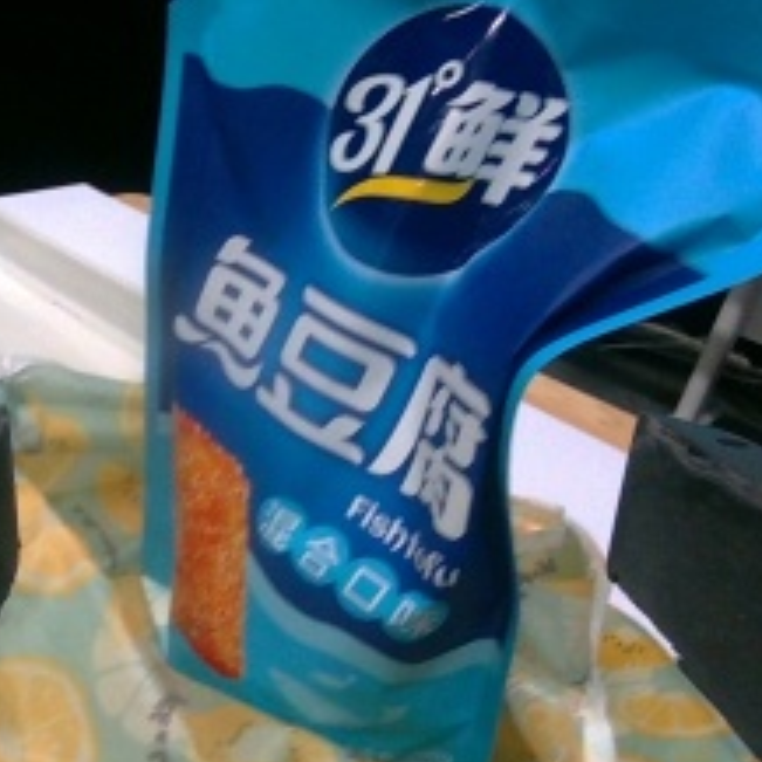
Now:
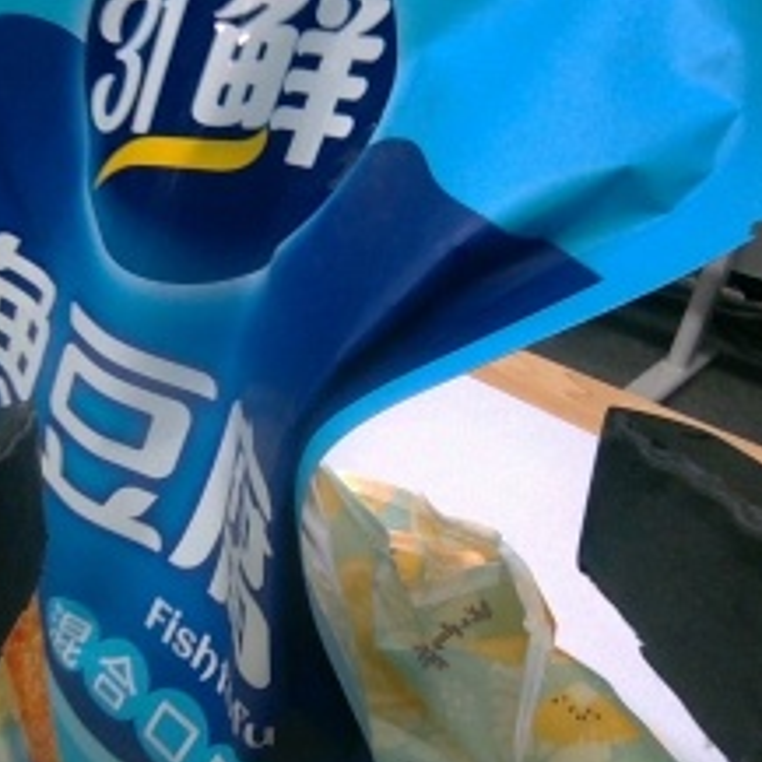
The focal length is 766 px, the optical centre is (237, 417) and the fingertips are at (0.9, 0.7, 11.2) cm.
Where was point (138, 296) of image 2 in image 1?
[367, 281]
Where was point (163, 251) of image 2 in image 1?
[387, 253]
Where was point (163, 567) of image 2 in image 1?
[362, 474]
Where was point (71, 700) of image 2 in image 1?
[274, 577]
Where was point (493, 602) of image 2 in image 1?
[558, 559]
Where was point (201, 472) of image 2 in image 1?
[398, 408]
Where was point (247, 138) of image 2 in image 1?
[459, 183]
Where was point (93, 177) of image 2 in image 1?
[330, 200]
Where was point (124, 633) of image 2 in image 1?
[328, 522]
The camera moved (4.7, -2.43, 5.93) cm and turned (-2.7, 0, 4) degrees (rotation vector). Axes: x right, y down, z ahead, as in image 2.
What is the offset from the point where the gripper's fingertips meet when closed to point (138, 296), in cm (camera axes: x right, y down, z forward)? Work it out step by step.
Match in image 1: (367, 281)
Lens distortion: small
With the camera's turn undone = (367, 281) rotated by (2.7, 0, -4) degrees = (357, 235)
Parallax in x = 357 - 138 = 219 px
Pixels from centre = 357 - 237 = 120 px
Depth = (focal length × move right - pixels from centre × move ahead) / parallax = (766 × 4.7 - 120 × 5.93) / 219 = (3600.2 - 711.6) / 219 = 2888.6 / 219 = 13.2 cm
Right of the camera = (x - centre x) × depth / focal length = (138 - 237) × 13.2 / 766 = -1.7 cm
Down from the camera = (y - centre y) × depth / focal length = (296 - 417) × 13.2 / 766 = -2.1 cm
From the fingertips = (right, down, depth) - fingertips = (-1.7, -2.1, 13.2) - (0.9, 0.7, 11.2) = (-2.6, -2.8, 2.0) cm
If I closed now, would that point be between the fingertips? no
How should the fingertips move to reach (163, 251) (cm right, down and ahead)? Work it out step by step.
Match in image 1: (387, 253)
Lens distortion: small
With the camera's turn undone = (387, 253) rotated by (2.7, 0, -4) degrees = (376, 205)
Parallax in x = 376 - 163 = 213 px
Pixels from centre = 376 - 237 = 139 px
Depth = (focal length × move right - pixels from centre × move ahead) / parallax = (766 × 4.7 - 139 × 5.93) / 213 = (3600.2 - 824.27) / 213 = 2775.93 / 213 = 13.0 cm
Right of the camera = (x - centre x) × depth / focal length = (163 - 237) × 13.0 / 766 = -1.3 cm
Down from the camera = (y - centre y) × depth / focal length = (251 - 417) × 13.0 / 766 = -2.8 cm
From the fingertips = (right, down, depth) - fingertips = (-1.3, -2.8, 13.0) - (0.9, 0.7, 11.2) = (-2.2, -3.5, 1.8) cm
If I closed now, would that point be between the fingertips? no
